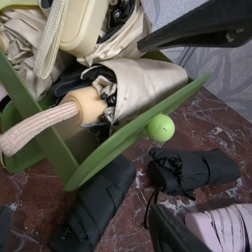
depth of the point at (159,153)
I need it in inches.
The camera is 13 in from the point at (159,153).
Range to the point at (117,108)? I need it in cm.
Looks like 12 cm.
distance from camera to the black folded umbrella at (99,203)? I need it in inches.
The depth is 9 in.
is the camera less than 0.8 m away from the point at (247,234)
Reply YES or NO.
YES
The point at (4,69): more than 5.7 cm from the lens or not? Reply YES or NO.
YES
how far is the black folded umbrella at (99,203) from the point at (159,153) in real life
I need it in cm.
Approximately 15 cm.
